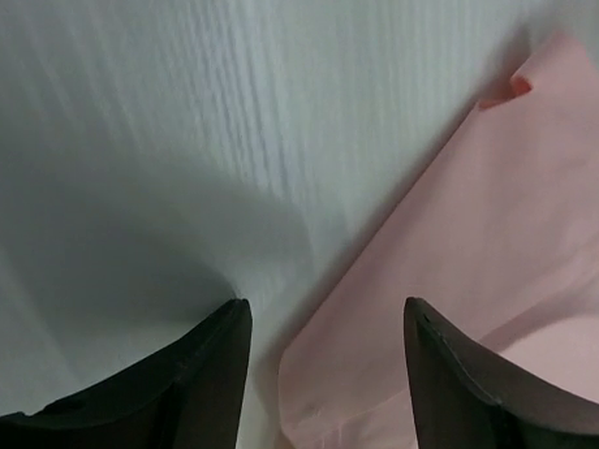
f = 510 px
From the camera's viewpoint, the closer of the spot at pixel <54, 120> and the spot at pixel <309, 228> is the spot at pixel <54, 120>.
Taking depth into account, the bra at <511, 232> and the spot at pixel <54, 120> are 14 cm apart.
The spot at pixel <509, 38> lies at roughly 16 cm from the camera.
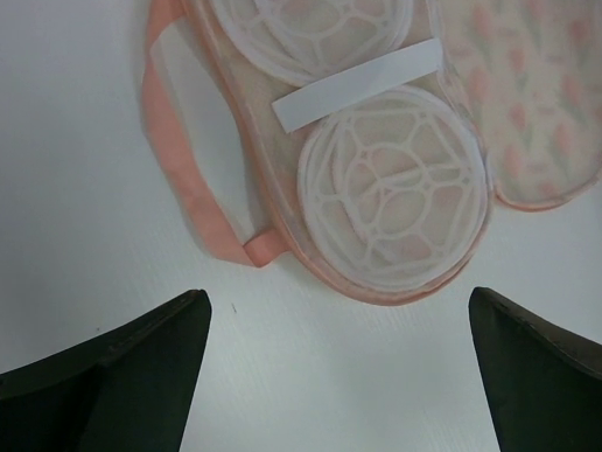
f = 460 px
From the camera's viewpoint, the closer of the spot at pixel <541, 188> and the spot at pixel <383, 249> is the spot at pixel <383, 249>.
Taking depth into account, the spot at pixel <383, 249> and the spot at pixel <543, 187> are 18 cm apart.
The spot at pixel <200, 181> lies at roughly 31 cm from the camera.
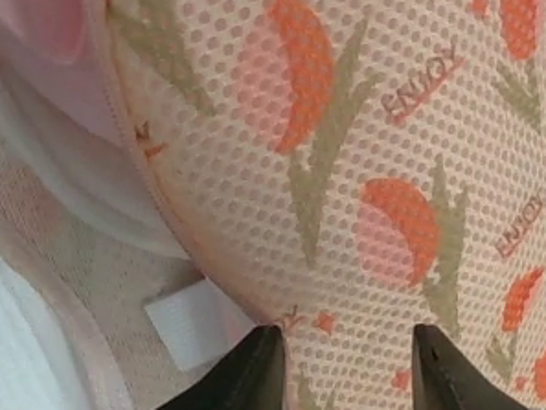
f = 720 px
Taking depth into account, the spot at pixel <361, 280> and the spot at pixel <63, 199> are 7 cm apart.
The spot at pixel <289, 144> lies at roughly 15 cm from the camera.
